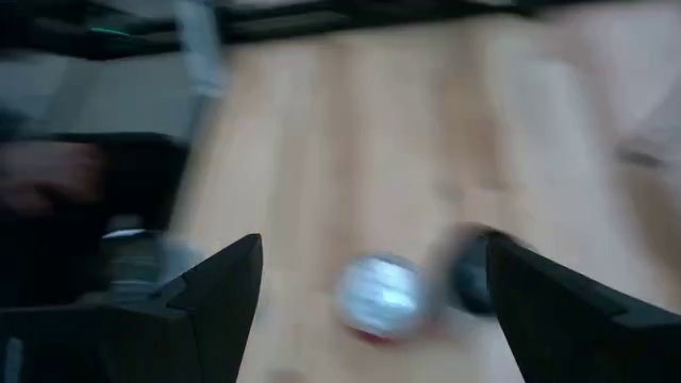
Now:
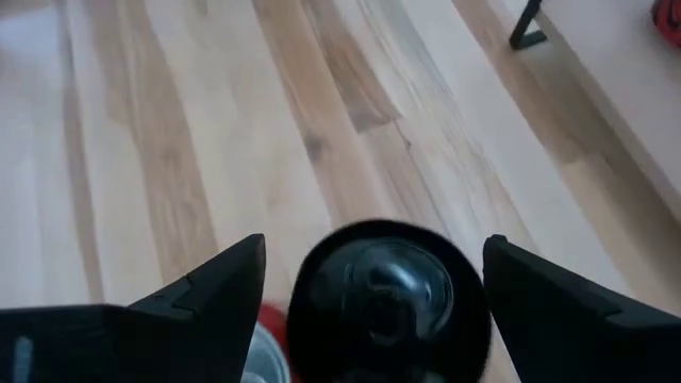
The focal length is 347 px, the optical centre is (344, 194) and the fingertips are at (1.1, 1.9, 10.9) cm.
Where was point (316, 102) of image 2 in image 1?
[458, 161]
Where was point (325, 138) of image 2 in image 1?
[456, 186]
